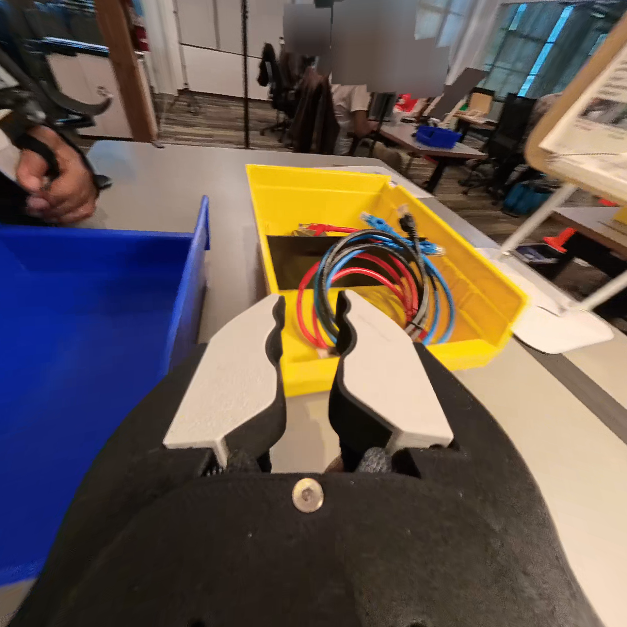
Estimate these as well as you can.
Along the viewing direction, how far away is point column 229, row 320 in cm? Answer in JSON.

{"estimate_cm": 29.0}

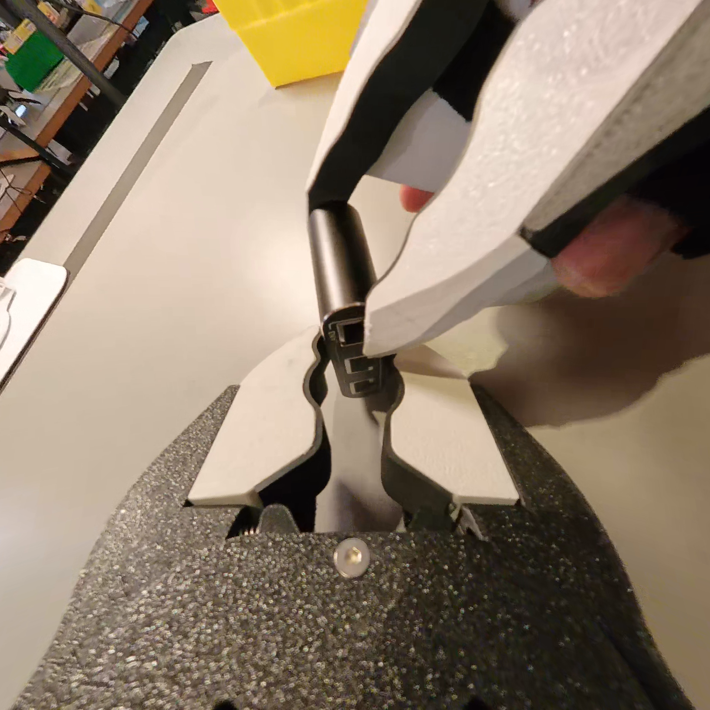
Along the viewing direction, how far away is point column 198, row 251 in cm? Answer in JSON.

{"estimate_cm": 26.4}

